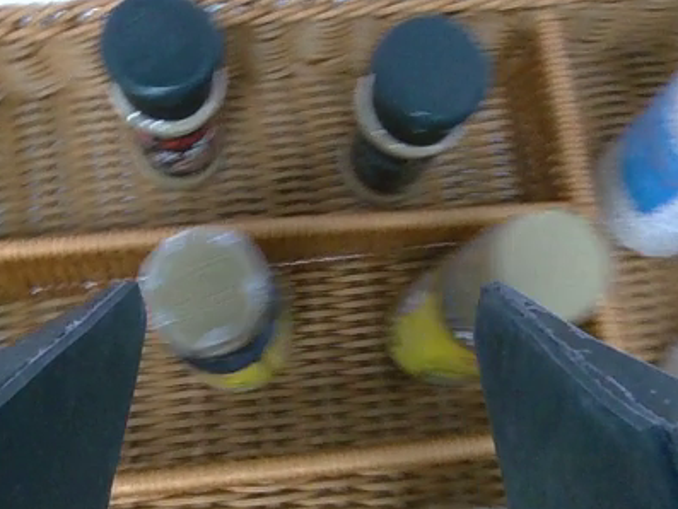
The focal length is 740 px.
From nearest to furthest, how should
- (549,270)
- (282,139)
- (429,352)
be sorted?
(549,270)
(429,352)
(282,139)

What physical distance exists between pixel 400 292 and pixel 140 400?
0.396ft

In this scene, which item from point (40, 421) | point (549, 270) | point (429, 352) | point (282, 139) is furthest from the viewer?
point (282, 139)

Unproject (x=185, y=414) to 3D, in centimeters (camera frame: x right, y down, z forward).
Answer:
(-6.5, 6.7, 31.3)

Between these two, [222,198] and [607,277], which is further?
[222,198]

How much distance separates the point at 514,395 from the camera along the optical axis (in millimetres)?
122

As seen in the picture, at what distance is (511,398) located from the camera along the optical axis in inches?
4.94

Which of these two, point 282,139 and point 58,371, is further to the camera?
point 282,139

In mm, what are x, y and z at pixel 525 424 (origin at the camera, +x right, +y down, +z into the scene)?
(29, 26, 117)

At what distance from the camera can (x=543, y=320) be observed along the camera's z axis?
0.119 metres

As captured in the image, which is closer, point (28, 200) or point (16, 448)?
point (16, 448)

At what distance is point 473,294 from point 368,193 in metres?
0.133

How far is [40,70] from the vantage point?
1.035ft

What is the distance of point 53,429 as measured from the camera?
100 millimetres

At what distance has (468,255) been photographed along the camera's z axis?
205mm

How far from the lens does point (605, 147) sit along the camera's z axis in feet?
1.159

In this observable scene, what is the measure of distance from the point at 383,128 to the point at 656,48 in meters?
0.185

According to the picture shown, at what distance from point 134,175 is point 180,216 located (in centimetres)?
2.9

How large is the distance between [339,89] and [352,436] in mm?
159

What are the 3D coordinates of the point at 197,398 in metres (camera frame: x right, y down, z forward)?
(-0.060, 0.061, 0.315)

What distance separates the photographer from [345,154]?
333 mm

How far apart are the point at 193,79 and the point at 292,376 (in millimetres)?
140

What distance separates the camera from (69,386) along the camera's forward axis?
106 mm
